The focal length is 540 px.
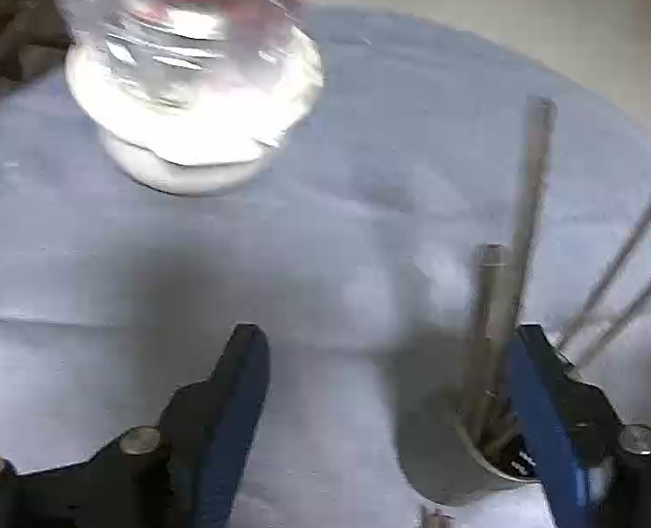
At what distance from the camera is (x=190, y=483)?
74 millimetres

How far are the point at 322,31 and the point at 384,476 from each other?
456 mm

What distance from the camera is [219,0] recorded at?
297 millimetres

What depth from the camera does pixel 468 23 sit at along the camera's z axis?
1.902 meters

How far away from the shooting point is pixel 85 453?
0.961ft

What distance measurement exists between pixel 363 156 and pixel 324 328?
6.72 inches

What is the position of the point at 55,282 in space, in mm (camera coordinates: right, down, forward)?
(-188, 17, 345)

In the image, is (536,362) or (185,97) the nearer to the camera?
(536,362)

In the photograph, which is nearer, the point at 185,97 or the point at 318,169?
the point at 185,97

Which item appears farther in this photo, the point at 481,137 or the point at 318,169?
the point at 481,137

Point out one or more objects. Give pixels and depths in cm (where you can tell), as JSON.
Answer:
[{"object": "grey utensil holder", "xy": [457, 454]}, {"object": "cloth", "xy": [122, 282], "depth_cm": 35.8}]

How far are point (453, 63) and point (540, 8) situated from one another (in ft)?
6.543

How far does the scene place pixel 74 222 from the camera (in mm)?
373

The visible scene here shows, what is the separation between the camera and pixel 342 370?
0.359m

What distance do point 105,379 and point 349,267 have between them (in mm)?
192

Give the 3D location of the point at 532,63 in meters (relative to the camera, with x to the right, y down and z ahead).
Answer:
(0.262, -0.254, 0.621)

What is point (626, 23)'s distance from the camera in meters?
2.325

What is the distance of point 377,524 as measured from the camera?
30.7cm
